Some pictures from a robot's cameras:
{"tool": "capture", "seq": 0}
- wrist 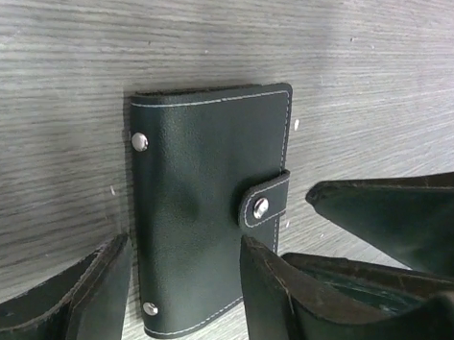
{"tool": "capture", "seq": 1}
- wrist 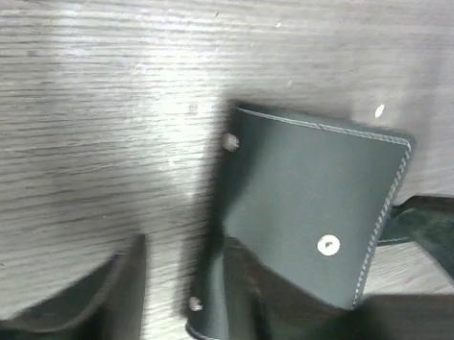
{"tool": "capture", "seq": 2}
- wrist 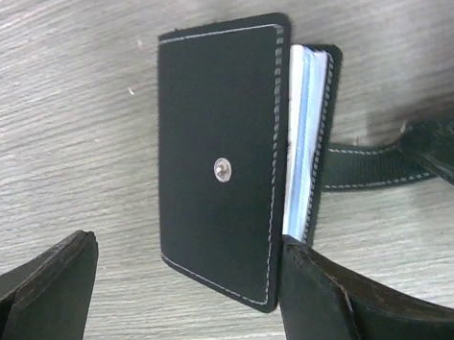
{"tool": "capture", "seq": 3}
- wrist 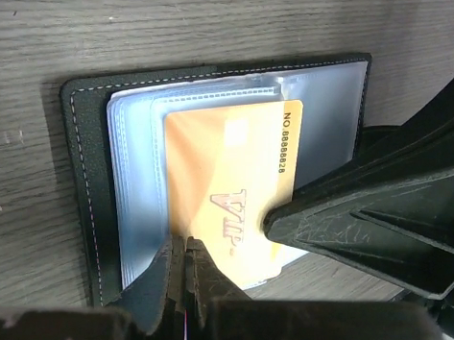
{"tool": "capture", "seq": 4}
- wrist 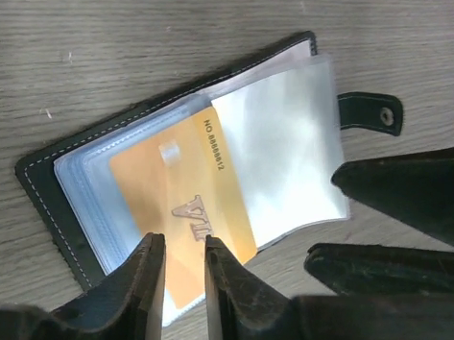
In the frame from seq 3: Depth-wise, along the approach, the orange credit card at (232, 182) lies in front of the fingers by 1.8 cm.
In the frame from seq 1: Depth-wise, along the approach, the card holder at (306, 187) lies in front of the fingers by 1.9 cm.
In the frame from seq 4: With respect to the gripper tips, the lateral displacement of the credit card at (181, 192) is 0.1 cm left.
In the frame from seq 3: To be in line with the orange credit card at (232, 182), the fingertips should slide 2.0 cm right.
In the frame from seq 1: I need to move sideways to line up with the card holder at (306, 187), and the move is 5.0 cm right.
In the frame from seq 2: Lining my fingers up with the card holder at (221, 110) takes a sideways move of 1.6 cm right.
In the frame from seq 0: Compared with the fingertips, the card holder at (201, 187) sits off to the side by 0.7 cm right.
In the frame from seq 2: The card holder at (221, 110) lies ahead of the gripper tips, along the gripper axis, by 4.6 cm.
